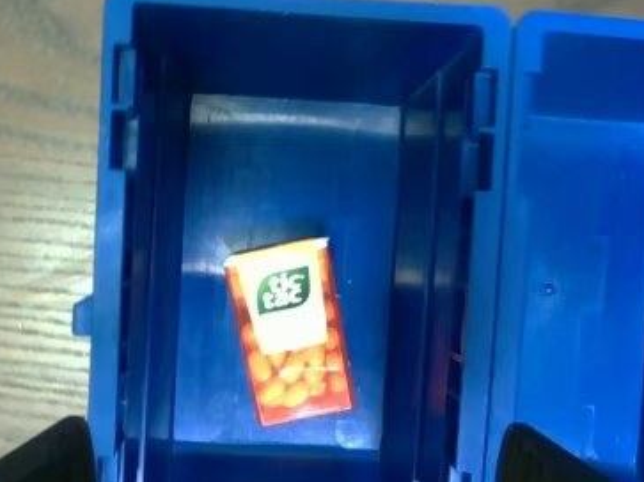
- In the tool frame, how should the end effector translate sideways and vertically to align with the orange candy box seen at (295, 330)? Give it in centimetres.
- Move 0.2 centimetres to the left and 3.8 centimetres down.
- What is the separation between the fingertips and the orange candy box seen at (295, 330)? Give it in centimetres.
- Close to 9.7 centimetres.
